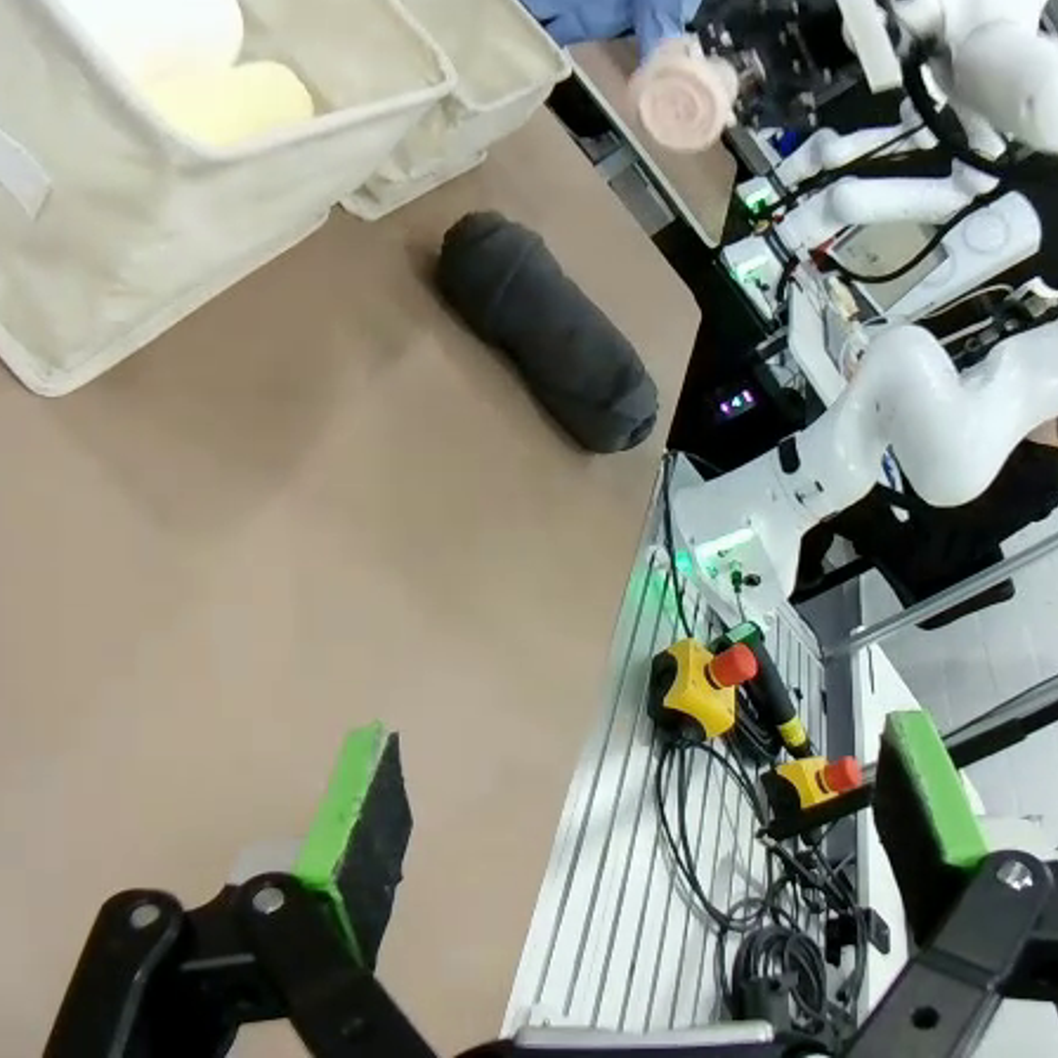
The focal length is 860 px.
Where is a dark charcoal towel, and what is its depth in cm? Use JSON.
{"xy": [506, 289], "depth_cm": 58.5}
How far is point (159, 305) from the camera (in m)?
0.33
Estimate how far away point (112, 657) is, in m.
0.28
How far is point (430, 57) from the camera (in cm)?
46.3
